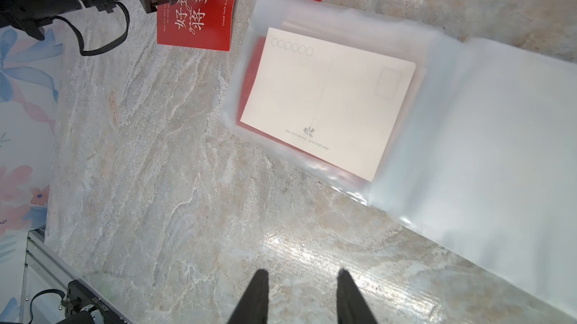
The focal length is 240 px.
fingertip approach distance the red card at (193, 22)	0.299 m
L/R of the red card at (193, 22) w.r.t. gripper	left
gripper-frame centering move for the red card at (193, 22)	left by 0.156 m, then up by 0.080 m
